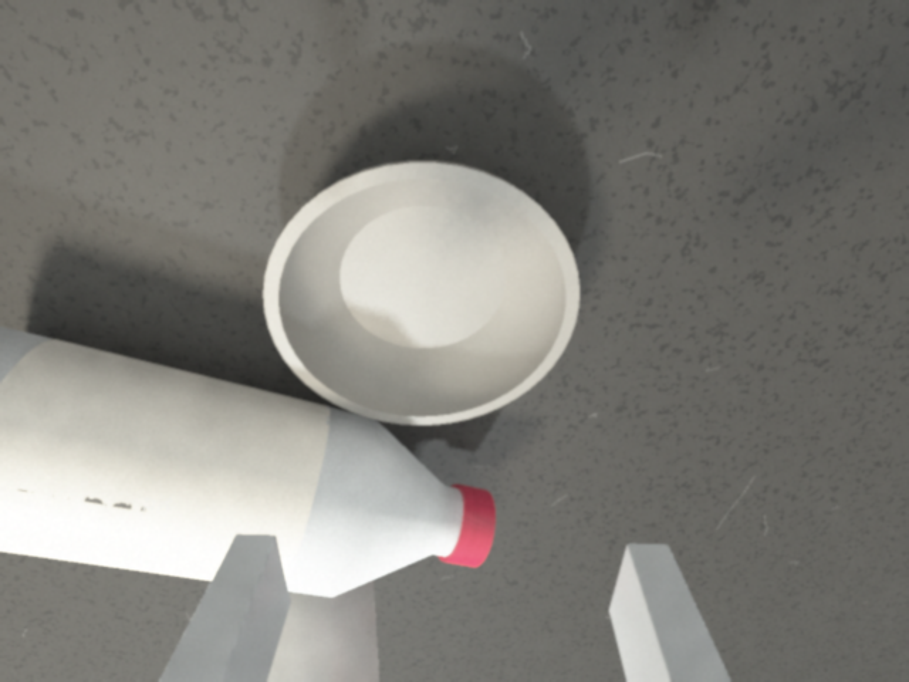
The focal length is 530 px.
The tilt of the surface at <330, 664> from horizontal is 83°.
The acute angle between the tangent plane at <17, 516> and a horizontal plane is 15°.
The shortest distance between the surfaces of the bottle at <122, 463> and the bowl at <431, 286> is 5mm.
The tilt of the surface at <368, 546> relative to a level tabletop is 41°.
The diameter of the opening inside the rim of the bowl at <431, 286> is 86mm.
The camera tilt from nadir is 38°.
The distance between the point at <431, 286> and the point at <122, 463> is 104mm.
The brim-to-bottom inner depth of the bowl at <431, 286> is 19mm.
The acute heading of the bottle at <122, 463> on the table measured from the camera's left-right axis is 23°.
